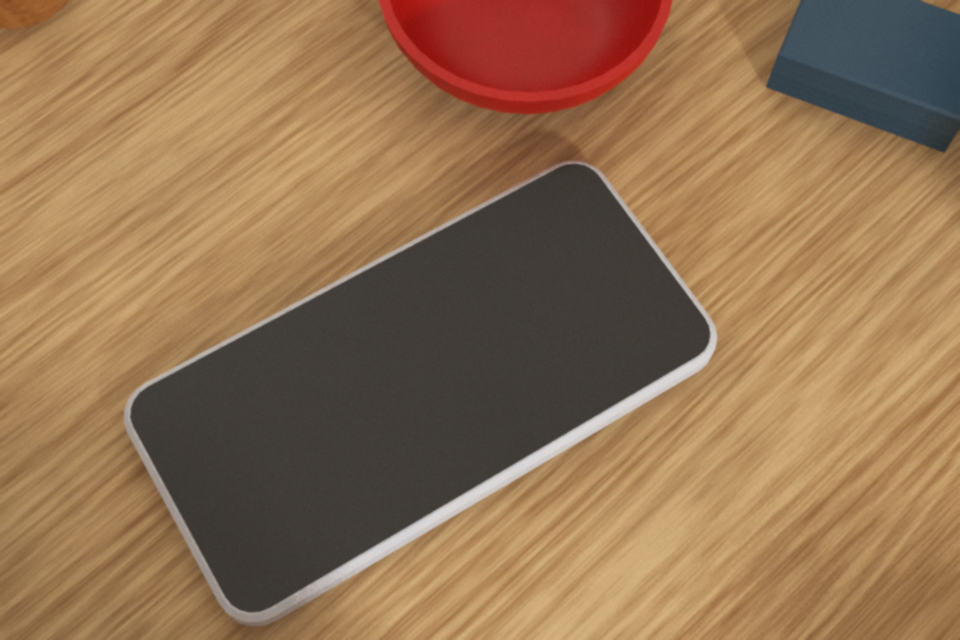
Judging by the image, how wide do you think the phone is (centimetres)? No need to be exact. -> Roughly 7 centimeters
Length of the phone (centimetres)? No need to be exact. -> Roughly 15 centimeters
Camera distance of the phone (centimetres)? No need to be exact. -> Roughly 35 centimeters
